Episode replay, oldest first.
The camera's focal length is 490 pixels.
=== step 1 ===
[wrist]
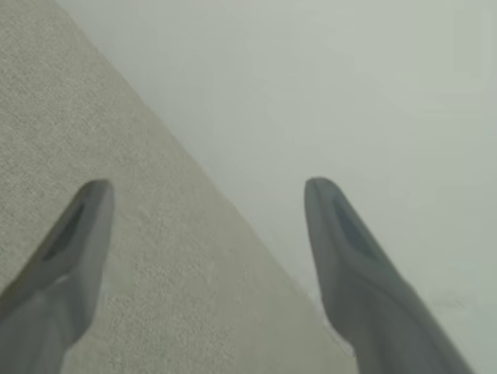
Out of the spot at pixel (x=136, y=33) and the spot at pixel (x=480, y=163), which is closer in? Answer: The spot at pixel (x=136, y=33).
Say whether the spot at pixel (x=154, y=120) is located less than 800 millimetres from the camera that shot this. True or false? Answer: True.
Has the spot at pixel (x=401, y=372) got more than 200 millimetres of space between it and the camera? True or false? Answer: False.
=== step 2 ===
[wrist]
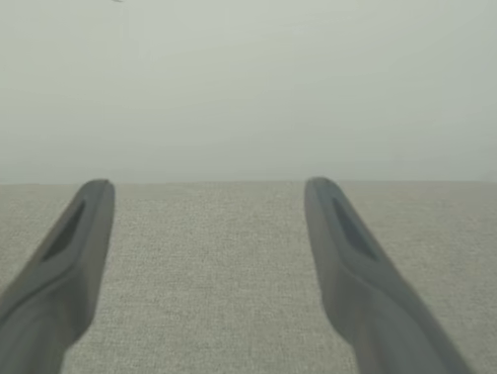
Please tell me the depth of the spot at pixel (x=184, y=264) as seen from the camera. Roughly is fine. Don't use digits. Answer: Three hundred fifty-eight millimetres.
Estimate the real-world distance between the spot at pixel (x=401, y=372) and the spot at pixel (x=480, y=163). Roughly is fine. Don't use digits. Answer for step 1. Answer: Seven hundred thirteen millimetres.
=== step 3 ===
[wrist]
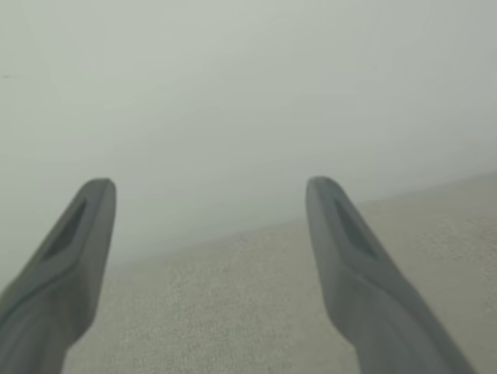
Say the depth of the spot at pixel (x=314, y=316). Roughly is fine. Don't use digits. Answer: Three hundred thirty-nine millimetres.
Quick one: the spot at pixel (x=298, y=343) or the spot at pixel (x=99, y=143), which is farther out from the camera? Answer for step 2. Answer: The spot at pixel (x=99, y=143).
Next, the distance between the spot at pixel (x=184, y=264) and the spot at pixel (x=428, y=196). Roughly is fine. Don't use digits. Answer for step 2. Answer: Two hundred forty-four millimetres.
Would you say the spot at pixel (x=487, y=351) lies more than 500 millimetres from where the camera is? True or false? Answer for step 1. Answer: True.
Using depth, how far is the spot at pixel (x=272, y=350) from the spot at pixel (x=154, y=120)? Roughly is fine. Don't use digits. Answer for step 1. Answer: Two hundred twenty-five millimetres.
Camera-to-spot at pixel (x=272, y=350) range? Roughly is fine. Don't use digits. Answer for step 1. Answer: Four hundred nineteen millimetres.
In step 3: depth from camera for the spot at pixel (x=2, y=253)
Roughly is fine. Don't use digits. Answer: Five hundred ninety-four millimetres.
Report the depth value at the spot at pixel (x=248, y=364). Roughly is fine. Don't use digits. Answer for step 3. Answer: Three hundred ten millimetres.
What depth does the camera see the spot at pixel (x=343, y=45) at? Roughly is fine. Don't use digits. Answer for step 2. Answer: Six hundred nine millimetres.
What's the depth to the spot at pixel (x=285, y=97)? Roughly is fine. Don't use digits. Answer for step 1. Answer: Six hundred forty-three millimetres.
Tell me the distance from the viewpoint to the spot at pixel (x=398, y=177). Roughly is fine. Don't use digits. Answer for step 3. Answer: Six hundred ninety millimetres.
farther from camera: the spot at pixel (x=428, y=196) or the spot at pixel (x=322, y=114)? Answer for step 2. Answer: The spot at pixel (x=322, y=114).
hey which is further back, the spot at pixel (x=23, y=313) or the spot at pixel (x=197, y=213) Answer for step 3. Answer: The spot at pixel (x=197, y=213).
